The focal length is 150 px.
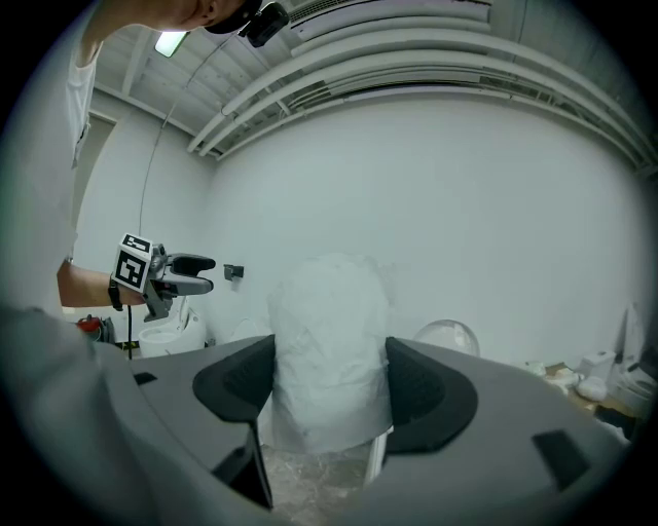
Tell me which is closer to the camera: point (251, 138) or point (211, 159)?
point (251, 138)

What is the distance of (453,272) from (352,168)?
842mm

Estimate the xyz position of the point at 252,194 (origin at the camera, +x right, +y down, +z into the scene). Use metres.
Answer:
(-0.737, -0.627, 1.302)

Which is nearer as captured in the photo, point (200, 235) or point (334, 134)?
point (334, 134)

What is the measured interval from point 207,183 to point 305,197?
1.899m

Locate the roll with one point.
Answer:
(332, 345)

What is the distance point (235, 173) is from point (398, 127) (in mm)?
1714

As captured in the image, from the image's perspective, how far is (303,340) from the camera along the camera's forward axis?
73 millimetres

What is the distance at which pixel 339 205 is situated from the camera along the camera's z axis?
92.1 centimetres

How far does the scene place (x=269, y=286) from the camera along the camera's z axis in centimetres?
109.9

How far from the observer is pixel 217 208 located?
1581mm

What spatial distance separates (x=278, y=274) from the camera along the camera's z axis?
3.522ft

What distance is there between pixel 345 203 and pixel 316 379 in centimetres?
93.7

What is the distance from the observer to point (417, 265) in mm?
714

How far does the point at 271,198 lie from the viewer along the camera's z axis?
117.8cm

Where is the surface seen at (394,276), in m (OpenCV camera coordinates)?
(0.323, 0.079, 0.759)

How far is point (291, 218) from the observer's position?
1069mm

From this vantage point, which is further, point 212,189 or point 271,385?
point 212,189
